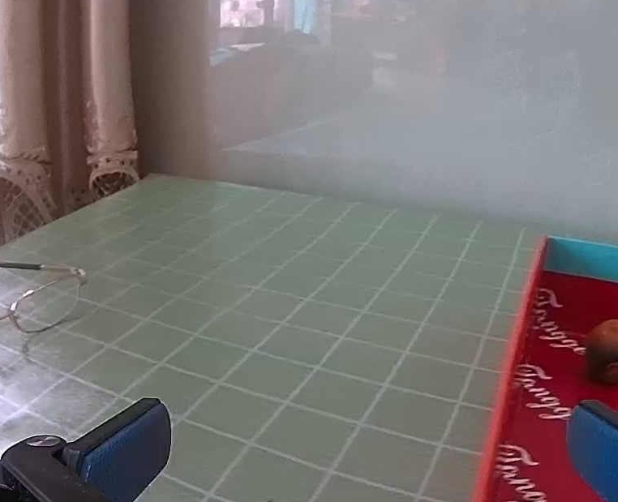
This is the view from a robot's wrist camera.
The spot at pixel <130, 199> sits 56.5 cm from the camera.
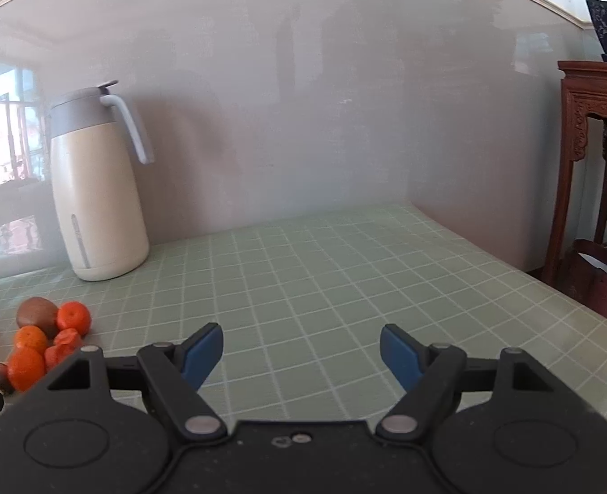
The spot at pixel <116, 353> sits 26.4 cm from the camera.
